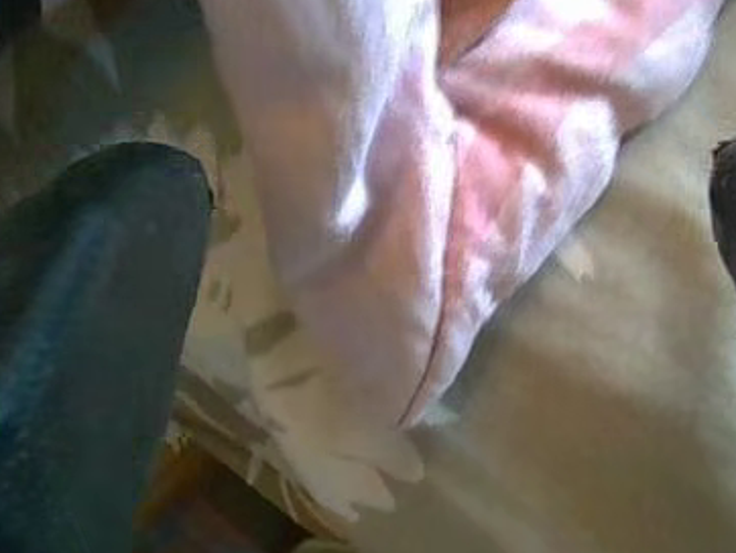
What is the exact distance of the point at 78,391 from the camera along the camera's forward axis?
0.065 metres

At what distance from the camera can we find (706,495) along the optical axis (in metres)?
0.149

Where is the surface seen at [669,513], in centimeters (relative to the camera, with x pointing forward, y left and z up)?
(15.3, -5.9, -4.6)

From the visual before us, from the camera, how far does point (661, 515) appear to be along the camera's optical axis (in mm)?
154

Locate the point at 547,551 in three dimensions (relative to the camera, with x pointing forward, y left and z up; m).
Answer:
(0.167, -0.038, -0.058)

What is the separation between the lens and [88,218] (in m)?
0.074

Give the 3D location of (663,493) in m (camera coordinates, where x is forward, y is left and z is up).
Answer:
(0.153, -0.057, -0.042)

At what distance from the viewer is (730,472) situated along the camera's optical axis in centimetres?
14.7

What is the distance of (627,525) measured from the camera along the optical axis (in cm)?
15.7

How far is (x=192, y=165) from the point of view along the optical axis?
0.334 ft

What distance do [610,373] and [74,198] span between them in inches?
4.35

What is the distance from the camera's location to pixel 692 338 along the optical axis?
0.152m

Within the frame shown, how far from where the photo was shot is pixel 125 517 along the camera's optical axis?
74 mm
